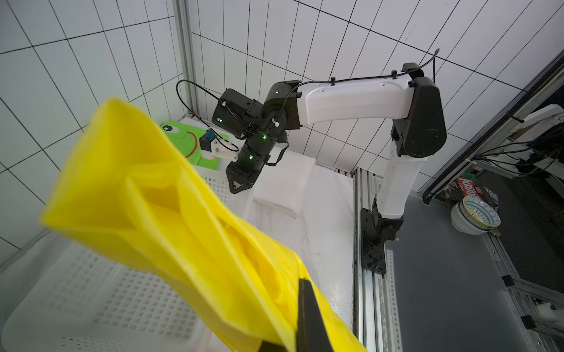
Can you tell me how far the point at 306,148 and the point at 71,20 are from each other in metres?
0.70

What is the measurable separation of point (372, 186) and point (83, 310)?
84.1 centimetres

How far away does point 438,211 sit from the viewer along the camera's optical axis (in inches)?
31.36

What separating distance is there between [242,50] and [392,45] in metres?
0.47

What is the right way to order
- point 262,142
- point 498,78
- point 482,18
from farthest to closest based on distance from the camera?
1. point 498,78
2. point 482,18
3. point 262,142

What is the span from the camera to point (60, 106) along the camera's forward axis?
16.05 inches

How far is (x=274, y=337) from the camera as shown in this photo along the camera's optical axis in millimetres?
61

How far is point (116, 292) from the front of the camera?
0.39 meters

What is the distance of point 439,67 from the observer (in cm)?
56.6

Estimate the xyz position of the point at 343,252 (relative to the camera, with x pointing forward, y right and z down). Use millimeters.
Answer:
(568, 155, 206)

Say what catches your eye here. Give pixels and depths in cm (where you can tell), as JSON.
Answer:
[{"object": "raincoat", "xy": [170, 213]}, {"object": "basket", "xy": [122, 305], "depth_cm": 38.0}]

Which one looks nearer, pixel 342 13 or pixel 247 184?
pixel 247 184

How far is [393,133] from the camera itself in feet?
1.25

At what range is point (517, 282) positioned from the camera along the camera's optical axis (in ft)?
2.10

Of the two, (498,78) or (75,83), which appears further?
(498,78)

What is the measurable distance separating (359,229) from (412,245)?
0.19 m

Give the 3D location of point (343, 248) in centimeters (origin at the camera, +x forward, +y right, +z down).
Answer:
(57.9, 15.8, 19.7)

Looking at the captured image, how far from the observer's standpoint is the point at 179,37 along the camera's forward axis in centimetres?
66.0
